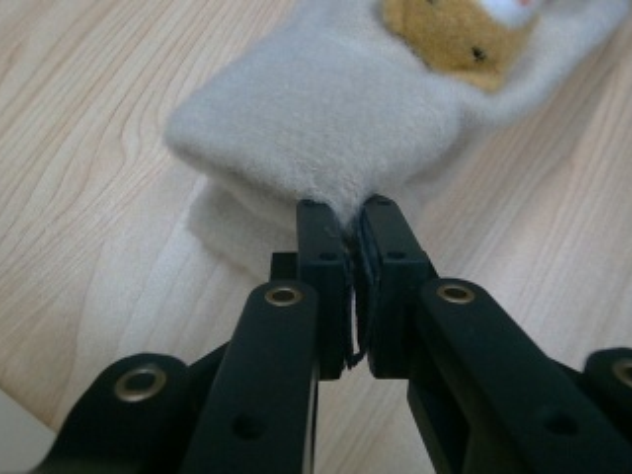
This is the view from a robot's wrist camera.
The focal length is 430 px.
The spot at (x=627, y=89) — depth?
0.185 m
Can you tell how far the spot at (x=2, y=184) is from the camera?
0.173 m
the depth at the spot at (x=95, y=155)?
0.177 m
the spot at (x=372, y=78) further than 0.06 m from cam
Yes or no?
Yes
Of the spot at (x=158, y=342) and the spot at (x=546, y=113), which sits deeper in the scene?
The spot at (x=546, y=113)
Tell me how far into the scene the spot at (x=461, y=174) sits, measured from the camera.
0.173 m
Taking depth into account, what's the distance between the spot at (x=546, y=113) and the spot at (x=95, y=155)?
0.190 m
